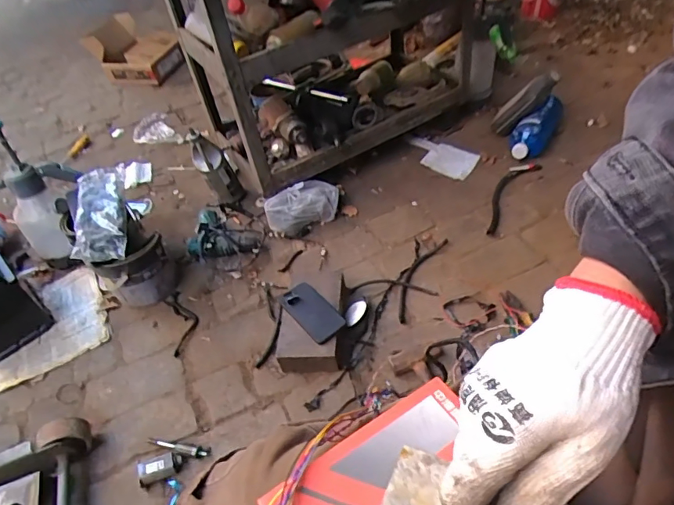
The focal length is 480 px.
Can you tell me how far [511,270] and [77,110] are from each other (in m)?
1.456

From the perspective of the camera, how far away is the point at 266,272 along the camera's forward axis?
3.659ft

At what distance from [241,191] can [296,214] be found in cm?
20.2

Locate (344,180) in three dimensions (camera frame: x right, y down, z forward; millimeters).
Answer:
(21, -192, 1273)

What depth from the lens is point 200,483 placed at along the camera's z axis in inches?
26.66

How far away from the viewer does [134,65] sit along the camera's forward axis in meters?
1.589

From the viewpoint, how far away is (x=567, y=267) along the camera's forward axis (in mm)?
1049

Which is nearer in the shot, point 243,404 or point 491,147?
point 243,404

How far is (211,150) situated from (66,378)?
0.589 metres

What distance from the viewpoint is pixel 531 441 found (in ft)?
0.778

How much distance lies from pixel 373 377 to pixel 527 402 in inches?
27.21

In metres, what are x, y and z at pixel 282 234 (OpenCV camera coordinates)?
(-0.131, -0.043, 1.167)

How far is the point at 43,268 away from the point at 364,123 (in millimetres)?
884

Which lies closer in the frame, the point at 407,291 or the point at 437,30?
the point at 407,291

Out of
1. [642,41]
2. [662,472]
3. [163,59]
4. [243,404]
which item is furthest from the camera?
[642,41]

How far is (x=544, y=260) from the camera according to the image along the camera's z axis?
3.512 feet

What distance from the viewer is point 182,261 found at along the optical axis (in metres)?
1.169

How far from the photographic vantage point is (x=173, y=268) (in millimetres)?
1091

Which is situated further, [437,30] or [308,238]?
[437,30]

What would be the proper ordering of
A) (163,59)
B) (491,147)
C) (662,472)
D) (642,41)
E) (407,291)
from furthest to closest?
(642,41) > (163,59) > (491,147) > (407,291) > (662,472)

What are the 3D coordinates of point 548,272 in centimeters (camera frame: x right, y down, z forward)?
(46.3, 4.4, 105.1)

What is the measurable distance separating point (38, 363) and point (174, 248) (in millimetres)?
381

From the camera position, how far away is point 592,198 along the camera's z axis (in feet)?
1.011
